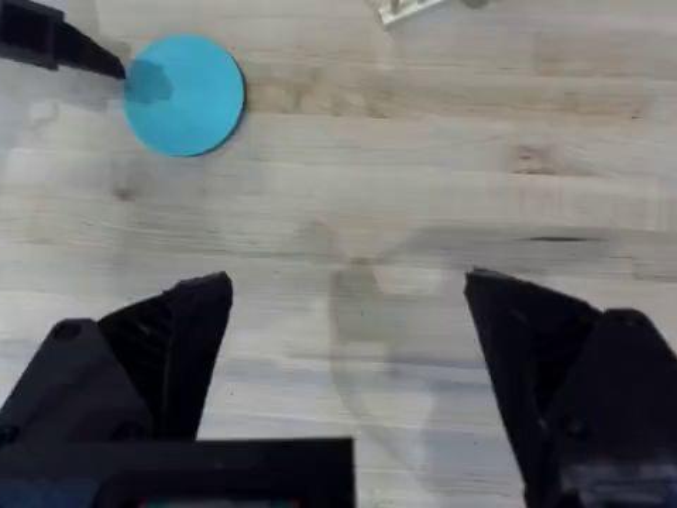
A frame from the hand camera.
Checking: how far is the surface at [666, 318] from my camera right now? Answer in a sentence. Answer: The photo places the surface at [666, 318] at a depth of 0.456 meters.
Determine the distance from the surface at [329, 201] to the surface at [366, 301]. Answer in a sentence. Answer: A straight line from the surface at [329, 201] to the surface at [366, 301] would be 0.099 meters long.
What depth does the camera see the surface at [236, 236] at? Answer in a sentence. Answer: In this image, the depth of the surface at [236, 236] is roughly 0.484 meters.
